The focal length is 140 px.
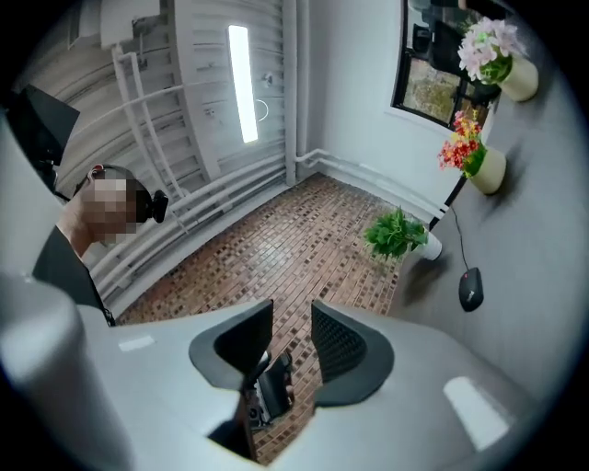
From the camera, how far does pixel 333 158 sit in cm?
209.8

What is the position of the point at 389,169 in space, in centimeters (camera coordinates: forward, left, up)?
(174.9, -146.3, 96.0)

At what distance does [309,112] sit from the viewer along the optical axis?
1.953 meters

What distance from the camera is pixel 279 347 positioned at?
883mm

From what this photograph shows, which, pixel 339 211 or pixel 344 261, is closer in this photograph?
pixel 344 261

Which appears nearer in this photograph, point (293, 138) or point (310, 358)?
point (310, 358)

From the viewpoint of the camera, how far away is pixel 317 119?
195.3 cm

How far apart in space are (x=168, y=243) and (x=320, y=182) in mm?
2503

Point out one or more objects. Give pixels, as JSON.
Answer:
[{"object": "mouse", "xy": [469, 289]}]

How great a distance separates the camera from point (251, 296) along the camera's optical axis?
114.4 centimetres

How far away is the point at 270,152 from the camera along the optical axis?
7.386 ft

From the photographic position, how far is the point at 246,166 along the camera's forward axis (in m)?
1.648

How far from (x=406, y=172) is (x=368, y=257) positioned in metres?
1.427

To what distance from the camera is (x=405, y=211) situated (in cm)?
199.3

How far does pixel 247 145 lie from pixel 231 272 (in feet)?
5.972

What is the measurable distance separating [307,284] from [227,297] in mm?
743

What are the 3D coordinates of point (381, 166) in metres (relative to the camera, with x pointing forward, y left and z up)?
(1.800, -1.354, 1.029)

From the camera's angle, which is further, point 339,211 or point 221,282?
point 339,211
